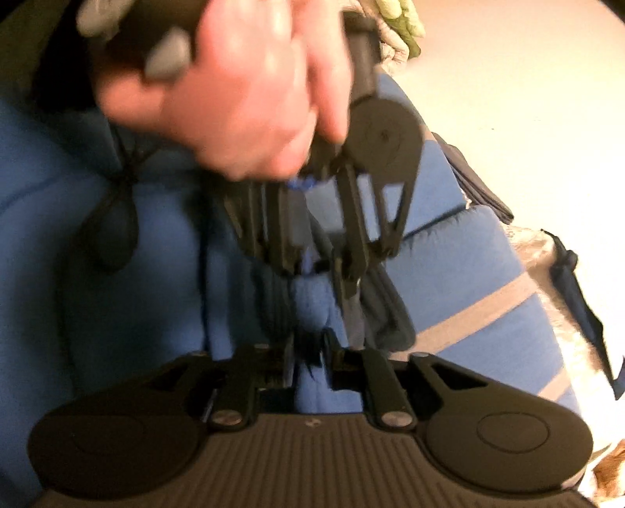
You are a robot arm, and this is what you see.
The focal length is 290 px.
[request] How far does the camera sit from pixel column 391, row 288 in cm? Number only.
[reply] 43.8
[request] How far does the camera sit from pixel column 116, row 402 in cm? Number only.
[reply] 5.4
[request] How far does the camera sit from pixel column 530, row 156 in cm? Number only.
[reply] 64.7
